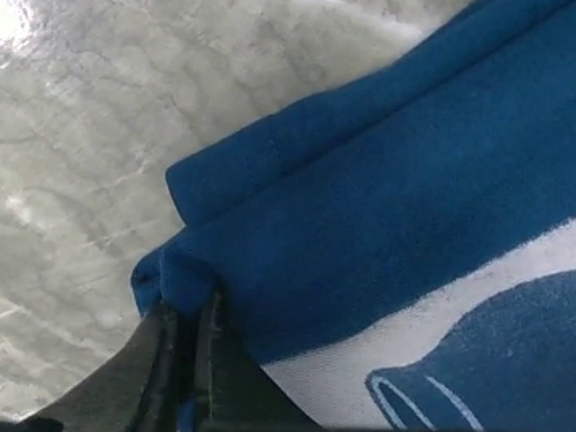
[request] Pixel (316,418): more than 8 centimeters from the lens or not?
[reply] yes
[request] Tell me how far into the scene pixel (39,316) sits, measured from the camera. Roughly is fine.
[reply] 15 centimeters
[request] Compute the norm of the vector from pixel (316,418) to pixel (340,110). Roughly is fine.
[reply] 8 centimeters
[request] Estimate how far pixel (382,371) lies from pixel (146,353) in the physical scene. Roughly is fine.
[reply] 8 centimeters
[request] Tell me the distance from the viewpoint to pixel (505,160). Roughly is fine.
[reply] 14 centimeters
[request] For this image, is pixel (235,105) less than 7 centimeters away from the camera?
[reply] no
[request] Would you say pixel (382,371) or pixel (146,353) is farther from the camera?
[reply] pixel (382,371)
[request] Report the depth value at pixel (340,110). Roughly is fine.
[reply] 14 centimeters
